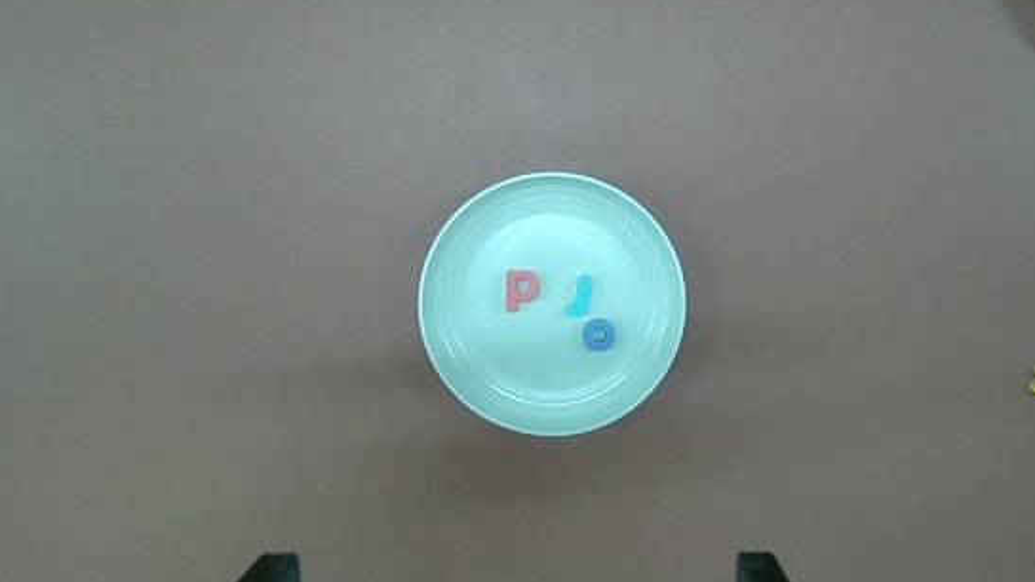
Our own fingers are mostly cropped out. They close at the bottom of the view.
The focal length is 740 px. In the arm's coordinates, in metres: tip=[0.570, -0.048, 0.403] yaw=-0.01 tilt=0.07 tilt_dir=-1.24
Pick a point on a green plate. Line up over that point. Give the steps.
Green plate: at (550, 295)
Spot straight below the gripper: (542, 292)
Offset right in the picture: about 0.006 m
Offset up in the picture: about -0.003 m
Picture right, in the arm's axes = (cos(yaw), sin(yaw)) = (cos(-0.01), sin(-0.01)) = (1.000, -0.010)
Picture up, in the arm's axes = (-sin(yaw), cos(yaw)) = (0.010, 1.000)
Move = offset right * picture right + offset up * picture up = 0.006 * (1.000, -0.010) + (-0.003) * (0.010, 1.000) = (0.006, -0.003) m
Goal = tip + move = (0.570, -0.048) + (0.006, -0.003) = (0.576, -0.051) m
Length of the move = sqrt(0.006^2 + (-0.003)^2) = 0.007 m
Lined up before moving (within 0.02 m)? 0.007 < 0.02, so yes
